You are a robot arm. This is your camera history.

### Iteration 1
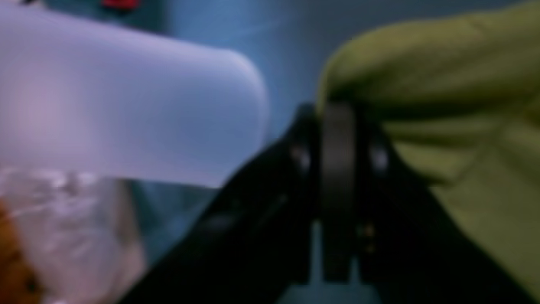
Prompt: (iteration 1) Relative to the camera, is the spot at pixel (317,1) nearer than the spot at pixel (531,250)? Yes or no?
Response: No.

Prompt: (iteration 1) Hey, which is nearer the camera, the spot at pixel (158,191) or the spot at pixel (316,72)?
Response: Should be the spot at pixel (316,72).


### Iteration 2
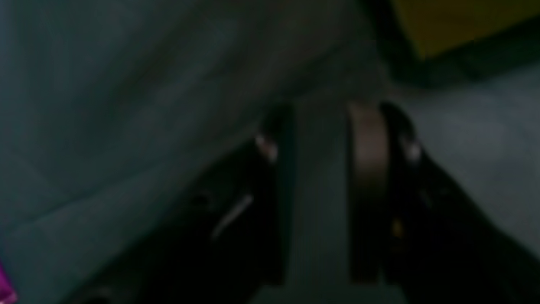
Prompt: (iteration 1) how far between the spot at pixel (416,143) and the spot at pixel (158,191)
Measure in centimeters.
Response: About 20.2 cm.

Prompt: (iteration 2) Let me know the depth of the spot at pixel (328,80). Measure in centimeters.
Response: Its depth is about 23.7 cm.

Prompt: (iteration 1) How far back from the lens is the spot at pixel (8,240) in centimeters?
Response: Depth: 28.8 cm.

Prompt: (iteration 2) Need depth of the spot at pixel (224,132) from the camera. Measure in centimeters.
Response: I'd say 26.4 cm.

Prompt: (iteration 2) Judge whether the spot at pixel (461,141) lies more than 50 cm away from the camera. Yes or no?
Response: No.

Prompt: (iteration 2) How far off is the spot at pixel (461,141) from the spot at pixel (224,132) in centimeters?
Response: They're about 14.0 cm apart.

